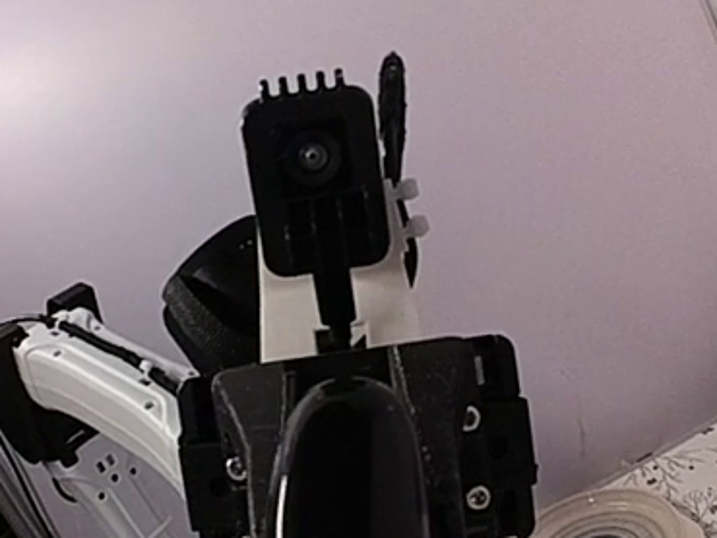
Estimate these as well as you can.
Input: Depth-wise, the point at (467, 55) or the point at (419, 509): which comes first?
Output: The point at (419, 509) is nearer the lens.
Input: What is the distance between the camera and the point at (514, 59) (millimeters)?
Output: Close to 675 millimetres.
Input: How far does the point at (219, 45) sit from the point at (84, 142) (millimeters)?
Output: Best guess: 178 millimetres.
